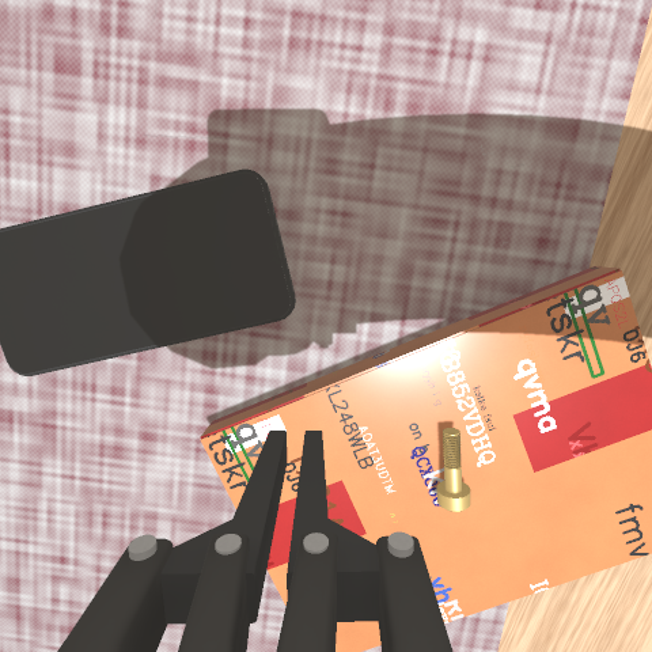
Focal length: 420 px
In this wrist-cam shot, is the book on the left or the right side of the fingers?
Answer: right
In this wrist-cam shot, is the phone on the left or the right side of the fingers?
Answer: left
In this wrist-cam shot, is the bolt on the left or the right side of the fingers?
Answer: right
